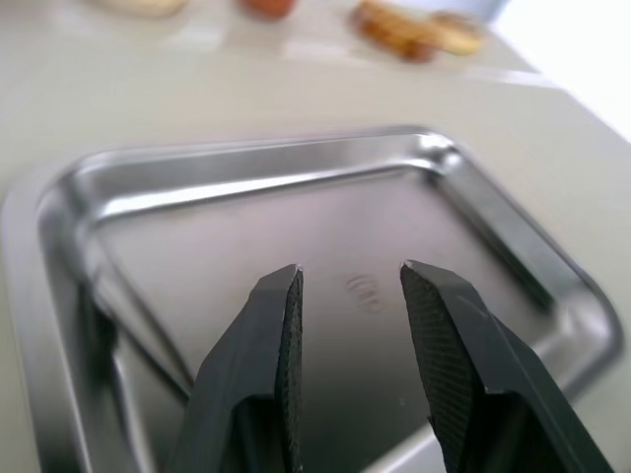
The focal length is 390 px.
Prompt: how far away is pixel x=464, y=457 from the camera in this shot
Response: 65 mm

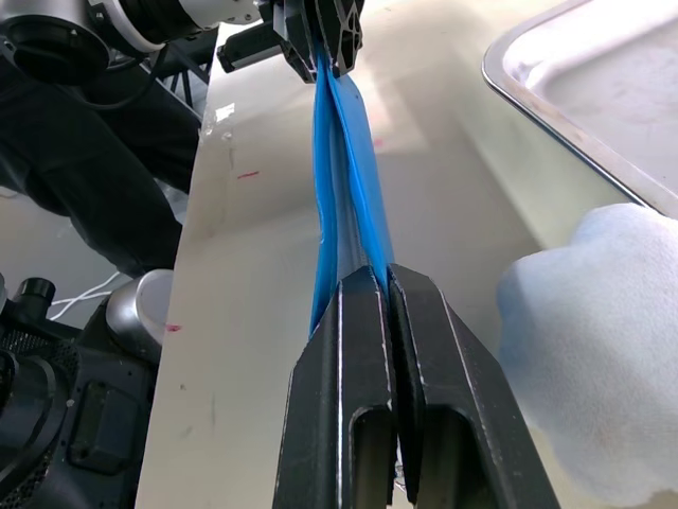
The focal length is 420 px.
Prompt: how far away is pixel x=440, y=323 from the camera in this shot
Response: 69 mm

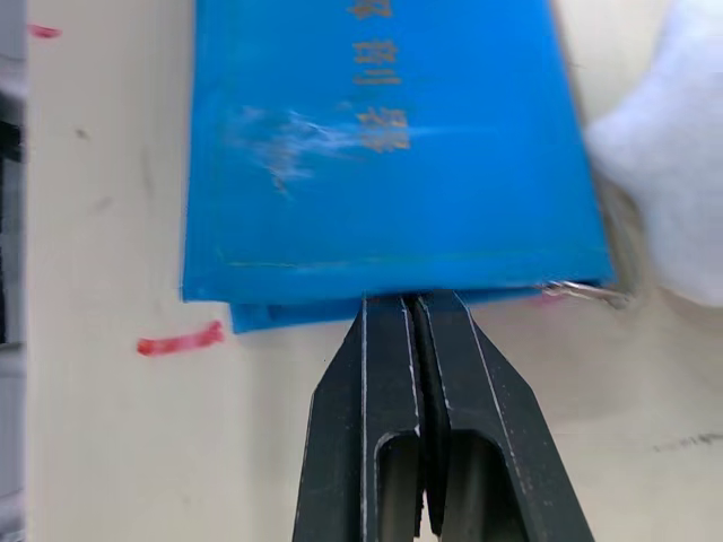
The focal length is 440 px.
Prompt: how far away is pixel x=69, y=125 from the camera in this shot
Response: 114 mm

